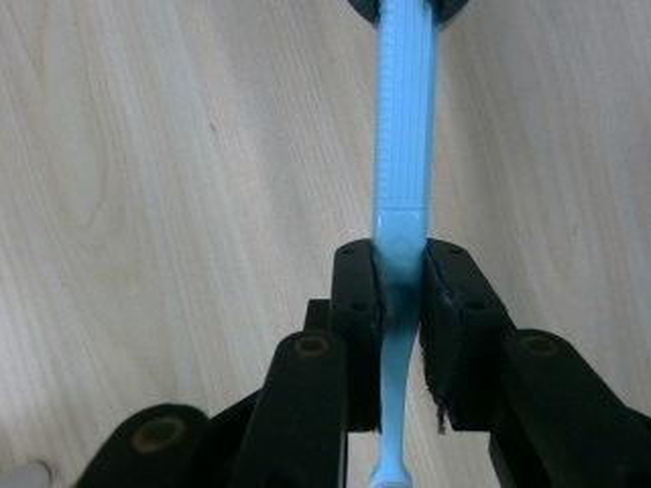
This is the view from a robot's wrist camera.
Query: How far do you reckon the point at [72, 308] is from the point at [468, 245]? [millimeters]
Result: ~178 mm.
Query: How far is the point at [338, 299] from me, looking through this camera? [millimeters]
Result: ~75 mm.
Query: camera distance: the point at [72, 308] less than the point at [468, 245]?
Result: No.
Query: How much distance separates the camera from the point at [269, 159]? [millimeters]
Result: ~189 mm.
